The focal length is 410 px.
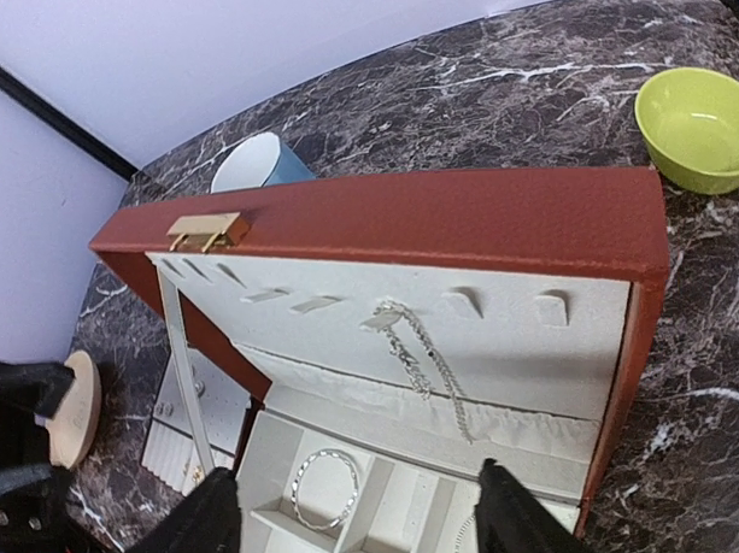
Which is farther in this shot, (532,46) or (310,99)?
(310,99)

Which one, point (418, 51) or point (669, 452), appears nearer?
point (669, 452)

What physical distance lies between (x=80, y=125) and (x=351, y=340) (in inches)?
35.85

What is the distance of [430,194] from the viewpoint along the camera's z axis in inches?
3.56

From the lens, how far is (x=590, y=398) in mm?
129

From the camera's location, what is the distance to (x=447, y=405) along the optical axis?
18.2 centimetres

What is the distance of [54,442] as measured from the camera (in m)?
0.508

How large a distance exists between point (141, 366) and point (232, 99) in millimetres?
477

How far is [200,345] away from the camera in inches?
9.54

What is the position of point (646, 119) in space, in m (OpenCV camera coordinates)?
(0.215, -0.121, 0.255)

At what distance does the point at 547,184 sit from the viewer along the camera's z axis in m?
0.078

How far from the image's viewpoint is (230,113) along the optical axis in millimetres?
700

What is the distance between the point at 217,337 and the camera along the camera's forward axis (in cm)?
24.9

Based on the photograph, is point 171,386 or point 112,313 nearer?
point 171,386

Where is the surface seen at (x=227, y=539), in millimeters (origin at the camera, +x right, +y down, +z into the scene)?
(-35, 65, 84)

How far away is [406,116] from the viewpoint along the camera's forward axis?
44.0 centimetres

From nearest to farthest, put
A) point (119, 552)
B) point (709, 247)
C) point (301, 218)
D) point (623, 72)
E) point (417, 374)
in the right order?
point (301, 218)
point (417, 374)
point (709, 247)
point (623, 72)
point (119, 552)

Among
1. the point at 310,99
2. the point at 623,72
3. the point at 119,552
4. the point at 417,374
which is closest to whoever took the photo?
the point at 417,374

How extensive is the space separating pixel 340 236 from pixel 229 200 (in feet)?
0.193

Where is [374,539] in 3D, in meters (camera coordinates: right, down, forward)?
(0.005, 0.191, 0.260)

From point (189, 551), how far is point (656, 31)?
21.33 inches

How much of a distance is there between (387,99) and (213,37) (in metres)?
0.321

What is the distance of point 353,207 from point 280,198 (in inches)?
1.16
